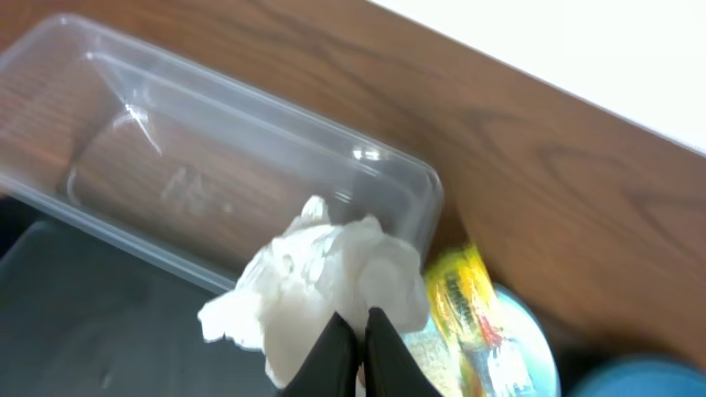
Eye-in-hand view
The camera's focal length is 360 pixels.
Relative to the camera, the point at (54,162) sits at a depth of 32.6 centimeters.
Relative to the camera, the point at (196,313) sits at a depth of 29.1 centimeters.
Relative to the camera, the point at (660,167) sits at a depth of 39.9 centimeters.
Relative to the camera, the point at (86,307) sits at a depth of 28.5 centimeters.
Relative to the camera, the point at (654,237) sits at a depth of 36.6 centimeters.
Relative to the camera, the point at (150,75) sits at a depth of 32.7 centimeters.
